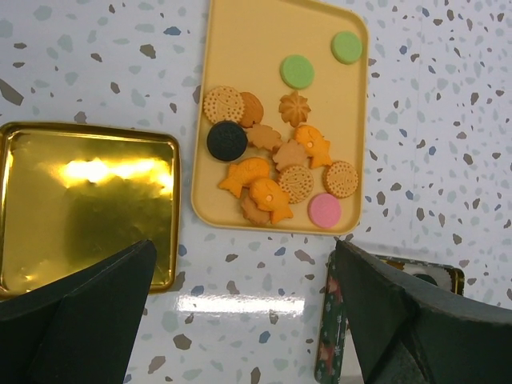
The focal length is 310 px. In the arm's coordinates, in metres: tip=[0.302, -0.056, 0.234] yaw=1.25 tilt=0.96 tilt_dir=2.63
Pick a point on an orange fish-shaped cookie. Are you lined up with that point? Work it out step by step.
Orange fish-shaped cookie: pixel (253, 168)
Going straight down, the gripper lands at: (200, 233)
Error right in the picture ≈ 0.057 m
Error up in the picture ≈ 0.075 m
Picture right, in the arm's axes = (cos(yaw), sin(yaw)) = (cos(1.25), sin(1.25)) = (0.315, 0.949)
Picture up, in the arm's axes = (-sin(yaw), cos(yaw)) = (-0.949, 0.315)
Move = error right × picture right + error up × picture up = 0.057 × (0.315, 0.949) + 0.075 × (-0.949, 0.315) = (-0.053, 0.078) m
Target = tip + move = (0.302, -0.056) + (-0.053, 0.078) = (0.249, 0.022) m
Length of the move = √((-0.053)² + 0.078²) = 0.094 m
Lined up (within 0.02 m)? 0.094 ≥ 0.02, so no
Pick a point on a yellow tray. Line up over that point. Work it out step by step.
Yellow tray: pixel (254, 34)
Going straight down, the gripper lands at: (200, 233)
Error right in the picture ≈ 0.062 m
Error up in the picture ≈ 0.252 m
Picture right, in the arm's axes = (cos(yaw), sin(yaw)) = (cos(1.25), sin(1.25)) = (0.315, 0.949)
Picture up, in the arm's axes = (-sin(yaw), cos(yaw)) = (-0.949, 0.315)
Move = error right × picture right + error up × picture up = 0.062 × (0.315, 0.949) + 0.252 × (-0.949, 0.315) = (-0.220, 0.138) m
Target = tip + move = (0.302, -0.056) + (-0.220, 0.138) = (0.082, 0.082) m
Length of the move = √((-0.220)² + 0.138²) = 0.260 m
Already lined up (within 0.02 m)? 0.260 ≥ 0.02, so no
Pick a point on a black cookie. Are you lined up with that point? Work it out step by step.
Black cookie: pixel (226, 142)
Going straight down, the gripper lands at: (200, 233)
Error right in the picture ≈ 0.025 m
Error up in the picture ≈ 0.103 m
Picture right, in the arm's axes = (cos(yaw), sin(yaw)) = (cos(1.25), sin(1.25)) = (0.315, 0.949)
Picture up, in the arm's axes = (-sin(yaw), cos(yaw)) = (-0.949, 0.315)
Move = error right × picture right + error up × picture up = 0.025 × (0.315, 0.949) + 0.103 × (-0.949, 0.315) = (-0.090, 0.056) m
Target = tip + move = (0.302, -0.056) + (-0.090, 0.056) = (0.212, 0.000) m
Length of the move = √((-0.090)² + 0.056²) = 0.106 m
Lined up (within 0.02 m)? 0.106 ≥ 0.02, so no
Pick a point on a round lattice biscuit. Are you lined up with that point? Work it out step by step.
Round lattice biscuit: pixel (222, 104)
Going straight down, the gripper lands at: (200, 233)
Error right in the picture ≈ 0.020 m
Error up in the picture ≈ 0.148 m
Picture right, in the arm's axes = (cos(yaw), sin(yaw)) = (cos(1.25), sin(1.25)) = (0.315, 0.949)
Picture up, in the arm's axes = (-sin(yaw), cos(yaw)) = (-0.949, 0.315)
Move = error right × picture right + error up × picture up = 0.020 × (0.315, 0.949) + 0.148 × (-0.949, 0.315) = (-0.134, 0.066) m
Target = tip + move = (0.302, -0.056) + (-0.134, 0.066) = (0.168, 0.010) m
Length of the move = √((-0.134)² + 0.066²) = 0.149 m
Lined up (within 0.02 m)? 0.149 ≥ 0.02, so no
